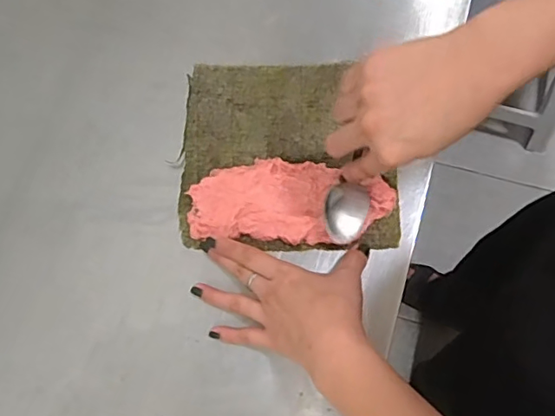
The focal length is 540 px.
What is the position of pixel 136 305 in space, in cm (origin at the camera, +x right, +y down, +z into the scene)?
(-12.2, 8.5, 47.6)

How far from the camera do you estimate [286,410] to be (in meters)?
0.438

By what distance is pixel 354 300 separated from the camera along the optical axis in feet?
1.288

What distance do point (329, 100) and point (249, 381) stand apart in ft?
0.871

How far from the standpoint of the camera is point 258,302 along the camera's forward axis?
443 millimetres

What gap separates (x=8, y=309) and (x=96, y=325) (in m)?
0.084

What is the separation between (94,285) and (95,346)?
0.053 meters

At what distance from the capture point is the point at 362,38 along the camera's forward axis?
1.769 feet

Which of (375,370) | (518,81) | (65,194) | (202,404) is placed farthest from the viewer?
(65,194)

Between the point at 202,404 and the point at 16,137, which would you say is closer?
the point at 202,404

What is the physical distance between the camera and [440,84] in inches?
12.69

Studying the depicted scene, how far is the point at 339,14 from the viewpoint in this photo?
0.547m

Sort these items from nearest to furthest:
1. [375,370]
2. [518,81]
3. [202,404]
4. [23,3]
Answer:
[518,81]
[375,370]
[202,404]
[23,3]

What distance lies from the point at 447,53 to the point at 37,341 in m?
0.406

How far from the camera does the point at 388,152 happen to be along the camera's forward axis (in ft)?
1.112

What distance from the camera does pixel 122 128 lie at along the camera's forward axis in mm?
527

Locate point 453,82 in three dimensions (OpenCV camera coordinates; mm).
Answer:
(106, -75, 319)

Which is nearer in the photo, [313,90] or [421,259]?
[313,90]

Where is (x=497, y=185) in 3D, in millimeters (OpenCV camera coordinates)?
(536, -54, 1296)

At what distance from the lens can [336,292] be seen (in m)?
0.396

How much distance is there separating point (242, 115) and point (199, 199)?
93mm

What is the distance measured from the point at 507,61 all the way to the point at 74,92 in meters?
0.406

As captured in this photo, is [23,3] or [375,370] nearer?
[375,370]
